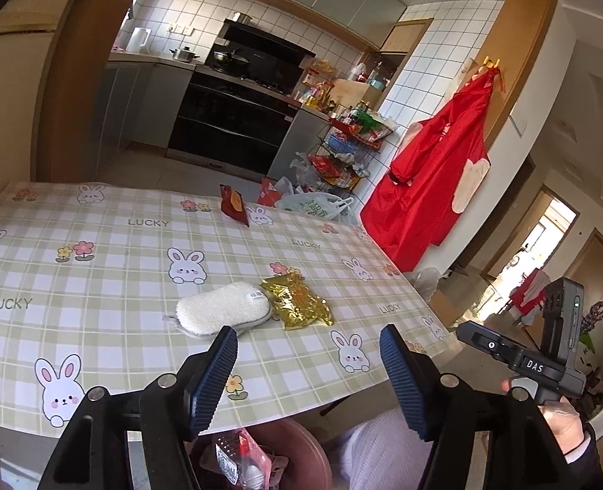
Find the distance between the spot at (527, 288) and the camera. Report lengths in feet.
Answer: 8.8
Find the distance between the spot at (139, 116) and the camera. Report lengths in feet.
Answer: 5.3
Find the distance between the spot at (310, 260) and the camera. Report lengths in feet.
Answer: 2.2
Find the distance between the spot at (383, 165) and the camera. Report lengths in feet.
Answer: 5.4
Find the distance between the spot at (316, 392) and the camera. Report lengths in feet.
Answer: 1.2
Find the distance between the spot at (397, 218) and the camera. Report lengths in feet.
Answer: 3.8
